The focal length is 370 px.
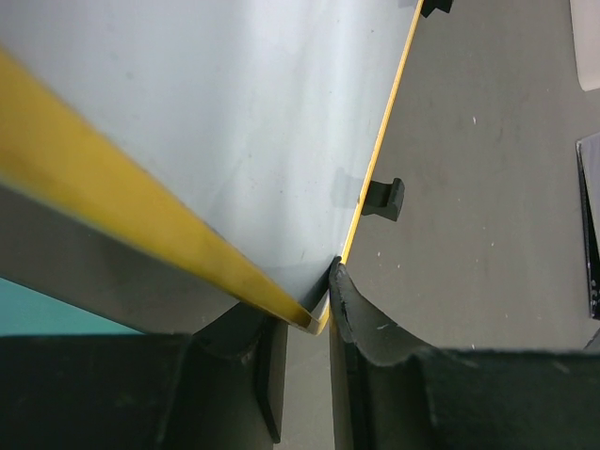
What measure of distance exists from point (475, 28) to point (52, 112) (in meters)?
0.340

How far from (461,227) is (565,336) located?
0.273 meters

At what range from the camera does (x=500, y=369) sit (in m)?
0.032

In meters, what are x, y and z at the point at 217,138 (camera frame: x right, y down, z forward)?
(-0.016, -0.016, 0.069)

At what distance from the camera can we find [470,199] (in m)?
0.292

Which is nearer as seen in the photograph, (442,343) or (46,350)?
(46,350)

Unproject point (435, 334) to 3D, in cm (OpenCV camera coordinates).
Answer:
(9.8, 7.9, 26.3)

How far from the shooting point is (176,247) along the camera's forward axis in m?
0.061

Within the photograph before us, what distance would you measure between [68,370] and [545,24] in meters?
0.510

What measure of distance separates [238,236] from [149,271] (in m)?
0.080

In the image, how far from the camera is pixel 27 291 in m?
0.119

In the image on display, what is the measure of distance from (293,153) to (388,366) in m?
0.070

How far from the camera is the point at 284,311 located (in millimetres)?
99

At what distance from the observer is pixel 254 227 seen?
3.37 inches

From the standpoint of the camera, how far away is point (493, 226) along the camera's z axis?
1.035ft

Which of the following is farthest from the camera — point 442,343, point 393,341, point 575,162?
point 575,162

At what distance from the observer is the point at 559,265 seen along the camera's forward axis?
0.415 meters

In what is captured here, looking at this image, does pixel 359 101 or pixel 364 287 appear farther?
pixel 364 287

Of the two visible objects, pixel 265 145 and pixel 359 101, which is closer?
pixel 265 145

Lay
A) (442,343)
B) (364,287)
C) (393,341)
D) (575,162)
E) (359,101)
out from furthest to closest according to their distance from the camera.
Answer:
(575,162), (442,343), (364,287), (359,101), (393,341)

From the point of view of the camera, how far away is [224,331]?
0.082 m

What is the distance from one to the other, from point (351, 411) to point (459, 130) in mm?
271

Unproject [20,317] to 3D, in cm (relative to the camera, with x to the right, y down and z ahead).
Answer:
(-9.0, 3.0, 11.8)
